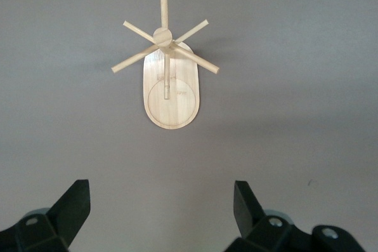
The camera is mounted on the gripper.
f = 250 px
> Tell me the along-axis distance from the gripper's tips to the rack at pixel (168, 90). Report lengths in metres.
0.296 m along the approach axis.
